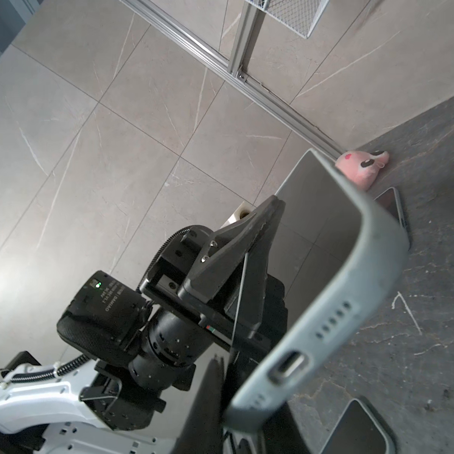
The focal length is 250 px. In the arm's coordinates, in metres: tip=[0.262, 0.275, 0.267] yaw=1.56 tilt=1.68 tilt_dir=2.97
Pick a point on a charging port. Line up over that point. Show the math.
Charging port: pixel (288, 363)
Spot straight below the gripper: right of the picture
Error right in the picture ≈ 0.028 m (measured in the arm's xy plane; from this camera angle, the point appears left of the landing spot)
Error up in the picture ≈ -0.025 m
Picture right, in the arm's axes = (cos(yaw), sin(yaw)) = (cos(1.56), sin(1.56)) = (0.011, 1.000)
Picture up, in the arm's axes = (-sin(yaw), cos(yaw)) = (-1.000, 0.011)
Move = error right × picture right + error up × picture up = 0.028 × (0.011, 1.000) + (-0.025) × (-1.000, 0.011) = (0.025, 0.028) m
Goal = tip + move = (0.262, 0.275) + (0.025, 0.028) = (0.287, 0.303) m
Distance to move = √(0.025² + 0.028²) = 0.038 m
Already lined up (within 0.02 m)? 0.038 ≥ 0.02, so no
